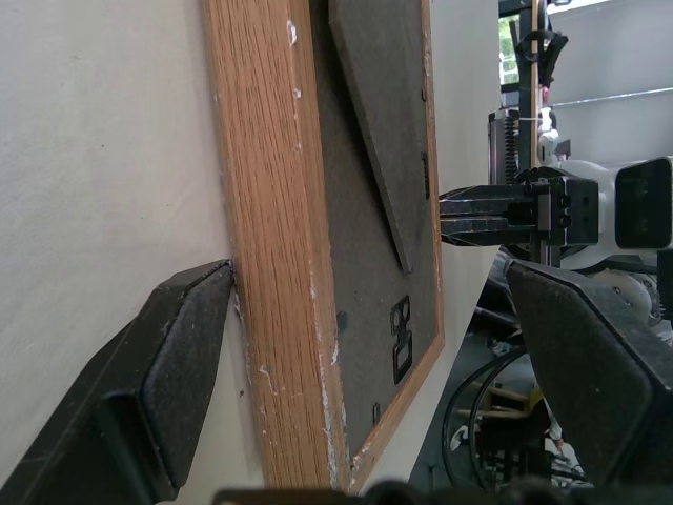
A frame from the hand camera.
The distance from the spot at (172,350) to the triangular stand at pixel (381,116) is 0.084 m.
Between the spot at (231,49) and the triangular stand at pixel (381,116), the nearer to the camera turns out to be the spot at (231,49).
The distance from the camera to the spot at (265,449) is 0.107 m.
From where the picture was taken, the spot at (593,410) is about 0.068 m away.
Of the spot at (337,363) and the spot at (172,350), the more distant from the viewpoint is the spot at (337,363).
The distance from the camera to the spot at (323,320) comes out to 0.097 m.
